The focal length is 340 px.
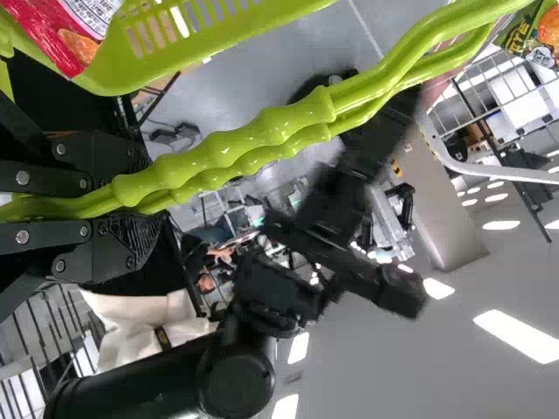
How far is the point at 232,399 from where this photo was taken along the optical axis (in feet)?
1.049

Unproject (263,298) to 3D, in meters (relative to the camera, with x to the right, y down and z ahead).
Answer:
(-0.015, 0.088, 0.324)

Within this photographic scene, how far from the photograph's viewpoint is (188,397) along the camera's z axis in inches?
12.97

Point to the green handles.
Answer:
[235, 148]

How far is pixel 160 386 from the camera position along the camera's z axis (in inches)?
13.18

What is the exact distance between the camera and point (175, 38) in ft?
1.018

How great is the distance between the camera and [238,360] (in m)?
0.318

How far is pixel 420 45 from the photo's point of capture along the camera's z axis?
0.143 meters

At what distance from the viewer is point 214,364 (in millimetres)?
318

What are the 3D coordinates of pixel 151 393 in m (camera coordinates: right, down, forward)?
(-0.125, 0.184, 0.333)

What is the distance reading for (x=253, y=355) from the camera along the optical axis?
0.323 metres
